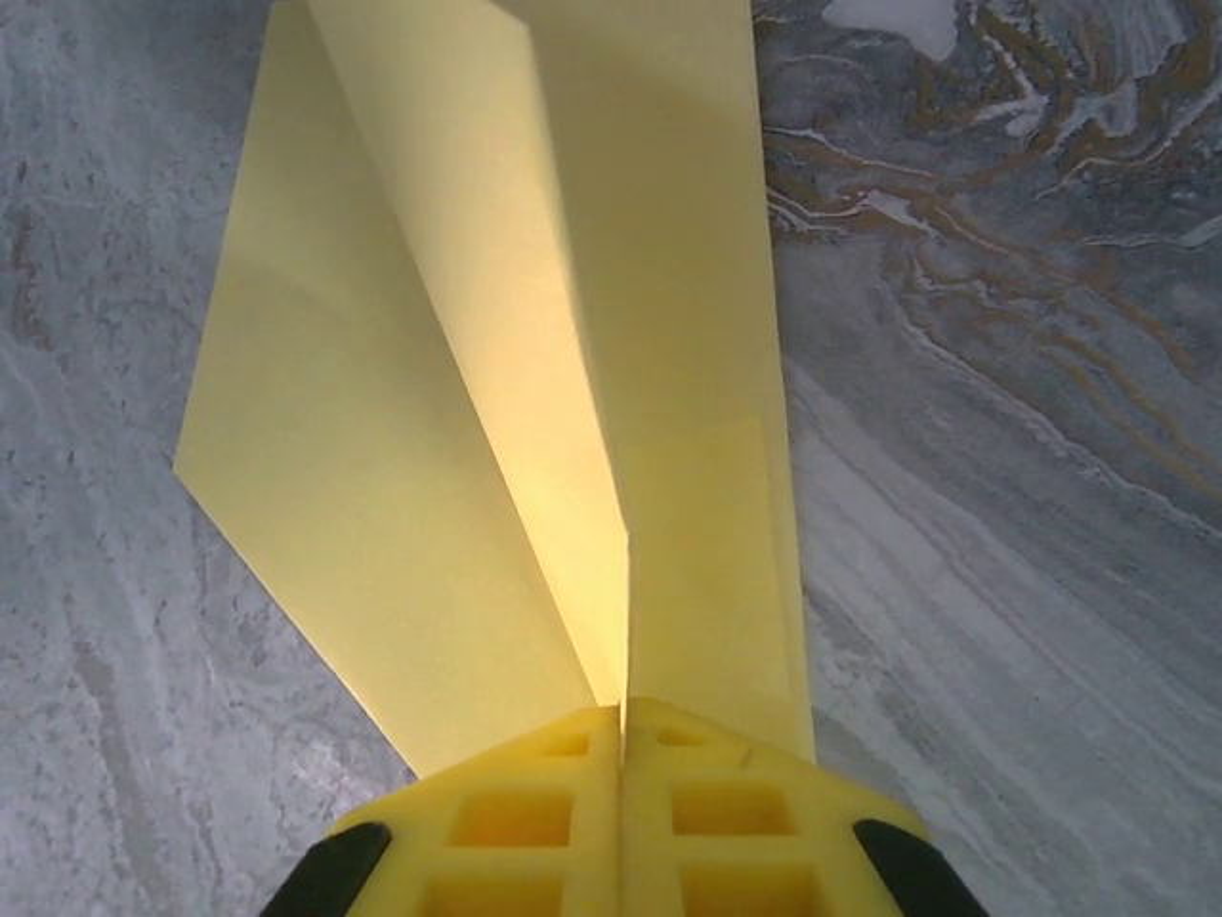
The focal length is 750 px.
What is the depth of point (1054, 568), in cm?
9.1
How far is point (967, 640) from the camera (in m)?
0.09
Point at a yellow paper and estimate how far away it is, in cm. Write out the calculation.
Position in the image: (337, 457)
Edge pixels: (176, 463), (447, 350)
Size in pixels = sqrt((447 - 176)**2 + (463 - 350)**2) = 294 px
Actual size ~ 5.1 cm
Distance = focal length * actual size / size in pixels = 750 * 5.1 / 294 = 13.0 cm
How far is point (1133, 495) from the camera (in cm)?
9.1
